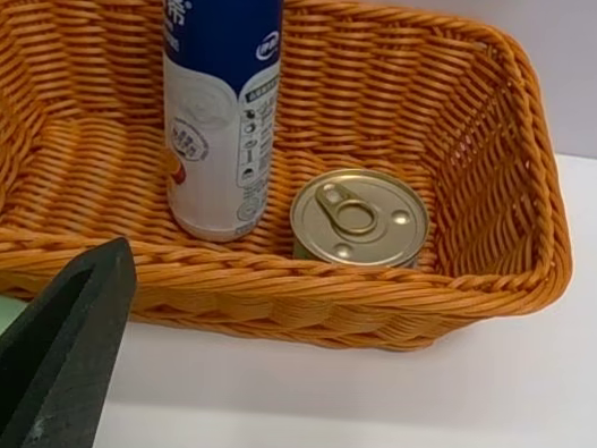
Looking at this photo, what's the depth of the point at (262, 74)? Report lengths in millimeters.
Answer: 315
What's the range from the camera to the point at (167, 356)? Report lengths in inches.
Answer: 14.2
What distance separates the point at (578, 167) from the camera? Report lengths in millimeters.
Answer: 485
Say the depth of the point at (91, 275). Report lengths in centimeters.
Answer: 11.2
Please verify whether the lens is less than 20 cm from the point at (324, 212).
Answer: No
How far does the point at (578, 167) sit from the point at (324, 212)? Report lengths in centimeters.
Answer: 21.5
